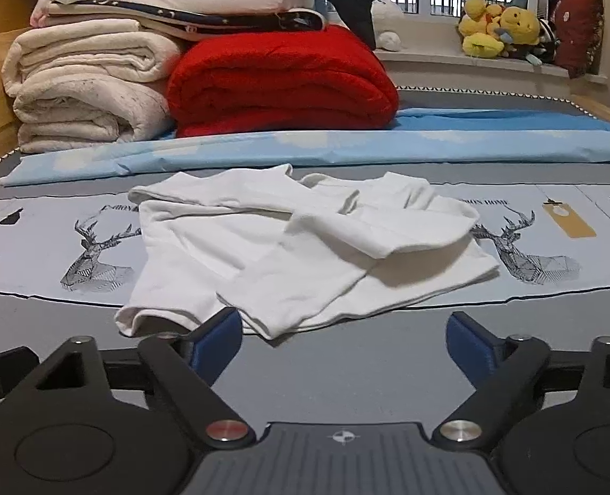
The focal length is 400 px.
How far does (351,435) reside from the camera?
0.058m

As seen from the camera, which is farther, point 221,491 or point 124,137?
point 124,137

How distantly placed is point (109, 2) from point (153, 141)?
442 mm

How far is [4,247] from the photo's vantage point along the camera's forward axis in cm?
59.5

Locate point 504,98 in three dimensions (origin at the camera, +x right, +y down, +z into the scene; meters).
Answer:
(0.729, -0.547, 1.264)

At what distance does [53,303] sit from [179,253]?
20.2 cm

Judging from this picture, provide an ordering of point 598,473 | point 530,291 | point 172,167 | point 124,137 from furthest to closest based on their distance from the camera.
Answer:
point 124,137 → point 172,167 → point 530,291 → point 598,473

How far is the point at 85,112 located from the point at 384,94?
826mm

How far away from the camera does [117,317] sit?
420mm

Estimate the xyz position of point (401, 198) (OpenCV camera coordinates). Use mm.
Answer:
(158, -81, 637)

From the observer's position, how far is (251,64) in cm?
86.7

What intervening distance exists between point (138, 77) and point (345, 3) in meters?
0.615

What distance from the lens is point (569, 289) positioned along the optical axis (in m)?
0.430

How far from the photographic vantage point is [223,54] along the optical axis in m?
0.858

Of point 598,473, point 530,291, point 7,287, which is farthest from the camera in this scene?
point 7,287

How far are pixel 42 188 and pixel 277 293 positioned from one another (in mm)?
747

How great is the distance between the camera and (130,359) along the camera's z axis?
0.280ft

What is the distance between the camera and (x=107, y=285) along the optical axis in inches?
19.87

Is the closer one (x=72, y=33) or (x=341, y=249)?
(x=341, y=249)

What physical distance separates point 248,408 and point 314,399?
2.36 inches

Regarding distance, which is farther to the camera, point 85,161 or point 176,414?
point 85,161

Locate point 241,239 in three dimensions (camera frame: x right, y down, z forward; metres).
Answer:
(-0.090, -0.012, 0.558)

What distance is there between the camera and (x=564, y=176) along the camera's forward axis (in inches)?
28.07
